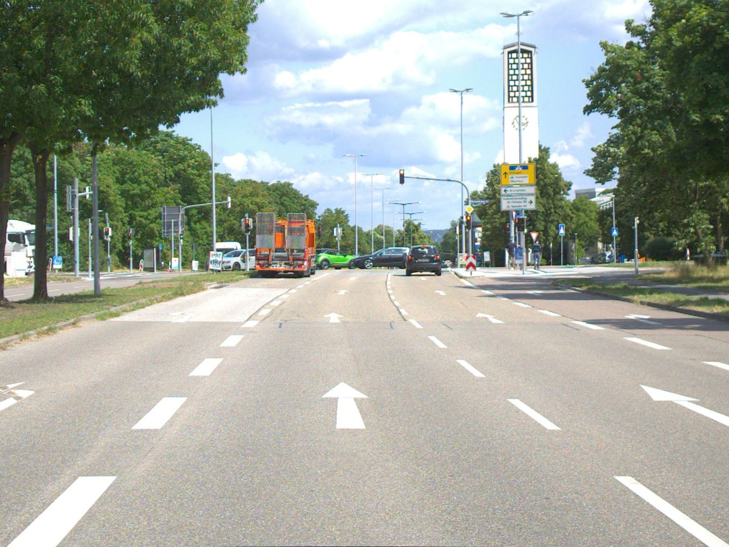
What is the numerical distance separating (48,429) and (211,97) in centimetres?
2746

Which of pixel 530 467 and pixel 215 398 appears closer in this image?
pixel 530 467

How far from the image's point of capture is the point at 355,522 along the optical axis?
28.7 ft

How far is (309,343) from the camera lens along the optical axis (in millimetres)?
25490

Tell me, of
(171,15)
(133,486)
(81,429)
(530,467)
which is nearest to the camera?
(133,486)

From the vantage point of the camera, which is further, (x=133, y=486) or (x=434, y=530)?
(x=133, y=486)

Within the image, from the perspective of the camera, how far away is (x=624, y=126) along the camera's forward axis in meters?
69.9

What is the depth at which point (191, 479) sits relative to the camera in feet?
34.0

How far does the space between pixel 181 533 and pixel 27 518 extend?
3.33 ft

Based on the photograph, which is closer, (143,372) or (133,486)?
(133,486)

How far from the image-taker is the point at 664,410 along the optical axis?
1551 cm

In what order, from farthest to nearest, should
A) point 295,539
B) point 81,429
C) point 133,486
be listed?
point 81,429
point 133,486
point 295,539

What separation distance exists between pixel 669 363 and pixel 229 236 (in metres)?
56.9

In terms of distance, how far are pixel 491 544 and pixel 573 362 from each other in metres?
14.3

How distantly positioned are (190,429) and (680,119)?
45.5 m

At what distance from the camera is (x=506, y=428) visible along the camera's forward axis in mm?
13678

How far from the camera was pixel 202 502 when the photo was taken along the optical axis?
9396 millimetres

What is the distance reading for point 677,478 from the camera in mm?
10746

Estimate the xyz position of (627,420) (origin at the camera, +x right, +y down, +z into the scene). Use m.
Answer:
(2.43, 1.35, 14.47)

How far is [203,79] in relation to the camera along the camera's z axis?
1611 inches

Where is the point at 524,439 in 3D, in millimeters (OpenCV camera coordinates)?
(1319, 1359, 12900)

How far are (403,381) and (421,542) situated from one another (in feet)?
34.2

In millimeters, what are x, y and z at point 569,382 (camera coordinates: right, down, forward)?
(2491, 1314, 19011)
